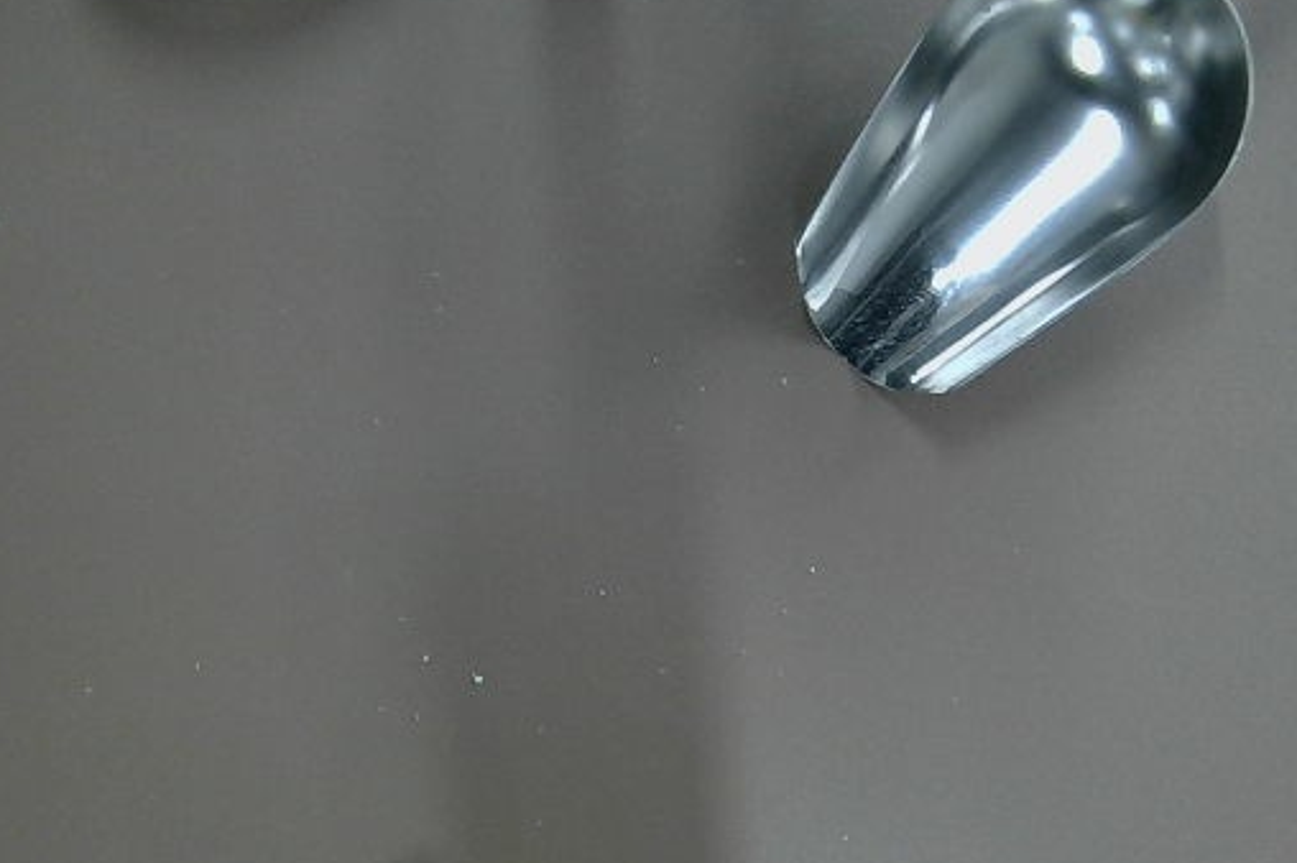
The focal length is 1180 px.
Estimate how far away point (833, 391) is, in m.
0.389
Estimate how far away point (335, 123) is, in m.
0.415
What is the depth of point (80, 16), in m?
0.429
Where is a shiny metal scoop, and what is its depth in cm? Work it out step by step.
Location: (1058, 121)
Endpoints: (941, 17), (1199, 205)
Apparent span = √((1199 - 941)² + (205 - 17)²) = 319 px
True span ≈ 9.5 cm
Distance = focal length × true span / apparent span = 1180 × 9.5 / 319 = 35.1 cm
